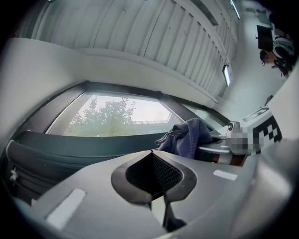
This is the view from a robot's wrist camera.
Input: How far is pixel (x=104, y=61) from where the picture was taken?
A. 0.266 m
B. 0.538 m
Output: B. 0.538 m
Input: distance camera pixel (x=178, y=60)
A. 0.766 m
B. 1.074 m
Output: B. 1.074 m
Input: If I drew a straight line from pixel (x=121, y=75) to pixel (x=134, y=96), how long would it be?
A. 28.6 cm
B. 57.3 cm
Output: A. 28.6 cm
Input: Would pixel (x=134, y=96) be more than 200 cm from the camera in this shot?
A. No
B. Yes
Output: A. No
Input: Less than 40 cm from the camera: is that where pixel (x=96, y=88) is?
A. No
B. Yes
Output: A. No
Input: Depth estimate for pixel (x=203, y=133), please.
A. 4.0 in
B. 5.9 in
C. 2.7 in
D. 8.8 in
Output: A. 4.0 in
